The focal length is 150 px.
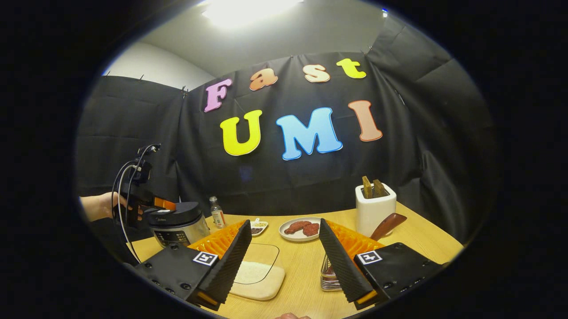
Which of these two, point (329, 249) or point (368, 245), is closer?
point (368, 245)

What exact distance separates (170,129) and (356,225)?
1466mm

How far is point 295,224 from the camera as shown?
1.838 feet

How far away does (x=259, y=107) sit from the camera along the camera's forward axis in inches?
33.72

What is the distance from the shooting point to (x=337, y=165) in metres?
0.759

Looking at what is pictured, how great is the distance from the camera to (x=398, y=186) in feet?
2.155

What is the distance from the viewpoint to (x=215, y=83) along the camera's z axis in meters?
0.945

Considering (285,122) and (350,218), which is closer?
(350,218)

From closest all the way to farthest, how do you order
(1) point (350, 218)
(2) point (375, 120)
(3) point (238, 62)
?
(1) point (350, 218)
(2) point (375, 120)
(3) point (238, 62)

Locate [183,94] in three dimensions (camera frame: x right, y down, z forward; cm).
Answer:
(-105.6, -81.2, 101.3)

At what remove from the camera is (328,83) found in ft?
2.622

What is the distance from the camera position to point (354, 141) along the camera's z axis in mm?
746

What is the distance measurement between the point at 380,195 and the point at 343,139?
0.506 meters

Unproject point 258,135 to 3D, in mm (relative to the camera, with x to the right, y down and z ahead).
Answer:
(-161, -187, 836)

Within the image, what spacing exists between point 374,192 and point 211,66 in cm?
262.6

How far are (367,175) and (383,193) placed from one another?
1.462ft

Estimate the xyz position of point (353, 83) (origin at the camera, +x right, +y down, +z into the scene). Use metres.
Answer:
(0.479, -0.631, 0.765)

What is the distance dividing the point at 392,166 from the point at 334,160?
386 millimetres

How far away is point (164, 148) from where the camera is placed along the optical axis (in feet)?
2.754

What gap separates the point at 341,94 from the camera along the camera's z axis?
77.8 centimetres

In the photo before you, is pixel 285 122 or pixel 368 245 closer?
pixel 368 245

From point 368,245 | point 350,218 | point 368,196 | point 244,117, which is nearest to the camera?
point 368,245

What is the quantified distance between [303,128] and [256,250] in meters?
0.734
